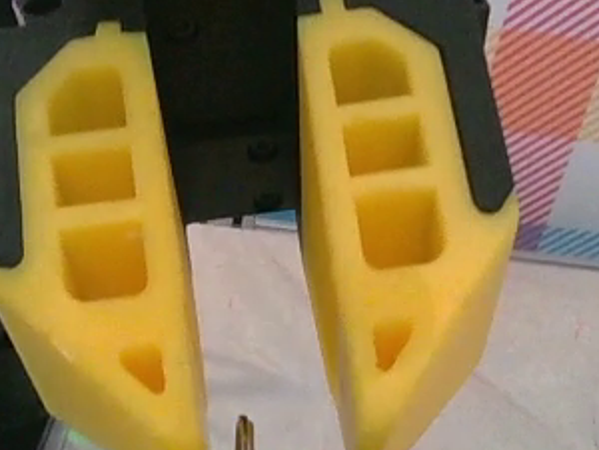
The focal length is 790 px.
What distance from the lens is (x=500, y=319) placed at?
0.57 metres

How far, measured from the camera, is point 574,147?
69.2 centimetres

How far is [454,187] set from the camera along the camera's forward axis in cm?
10.5

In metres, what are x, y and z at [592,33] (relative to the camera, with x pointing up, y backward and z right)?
(0.153, -0.639, 0.232)

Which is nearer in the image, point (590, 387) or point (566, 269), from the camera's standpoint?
point (590, 387)

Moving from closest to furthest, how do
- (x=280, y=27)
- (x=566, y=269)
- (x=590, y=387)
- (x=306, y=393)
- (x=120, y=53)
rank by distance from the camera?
(x=120, y=53) → (x=280, y=27) → (x=306, y=393) → (x=590, y=387) → (x=566, y=269)

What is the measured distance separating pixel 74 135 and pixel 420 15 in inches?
2.07

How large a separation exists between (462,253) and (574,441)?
42.4cm

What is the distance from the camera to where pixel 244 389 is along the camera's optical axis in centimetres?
47.4

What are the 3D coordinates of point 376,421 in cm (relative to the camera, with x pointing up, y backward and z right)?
(-2.3, -9.3, 0.9)

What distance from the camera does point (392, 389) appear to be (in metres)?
0.09

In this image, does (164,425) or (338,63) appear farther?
(338,63)

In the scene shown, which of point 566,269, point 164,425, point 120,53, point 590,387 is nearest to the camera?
point 164,425

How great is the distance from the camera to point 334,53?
0.371ft

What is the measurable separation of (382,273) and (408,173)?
0.048 feet

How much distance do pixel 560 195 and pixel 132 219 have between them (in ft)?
2.19

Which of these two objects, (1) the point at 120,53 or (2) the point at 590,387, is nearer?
(1) the point at 120,53

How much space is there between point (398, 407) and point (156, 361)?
0.03m

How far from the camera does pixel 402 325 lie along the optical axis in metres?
0.10

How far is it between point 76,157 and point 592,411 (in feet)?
1.54

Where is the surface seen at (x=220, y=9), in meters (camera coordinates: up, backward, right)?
(0.037, -0.132, -0.013)

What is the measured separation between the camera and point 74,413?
0.326 ft

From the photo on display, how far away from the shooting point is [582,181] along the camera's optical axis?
2.329 feet
